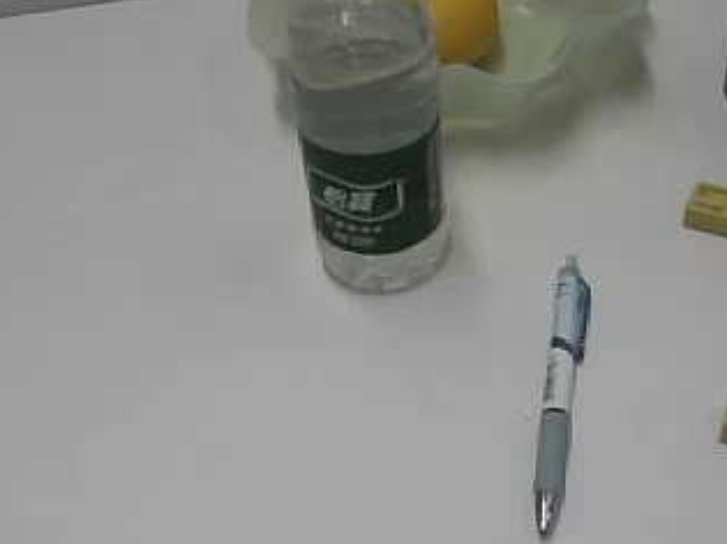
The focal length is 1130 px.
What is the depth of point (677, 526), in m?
0.42
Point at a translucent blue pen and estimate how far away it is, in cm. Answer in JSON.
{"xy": [573, 293], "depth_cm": 48.9}
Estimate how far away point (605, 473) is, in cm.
43.8
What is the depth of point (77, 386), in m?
0.47
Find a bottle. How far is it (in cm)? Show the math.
Position in the image: (363, 44)
Endpoints: (295, 103), (438, 95)
Span in the image = sqrt((438 - 295)^2 + (103 - 95)^2) = 143 px
Actual span: about 5.5 cm
Depth = focal length * actual span / span in the image = 1130 * 5.5 / 143 = 43.5 cm
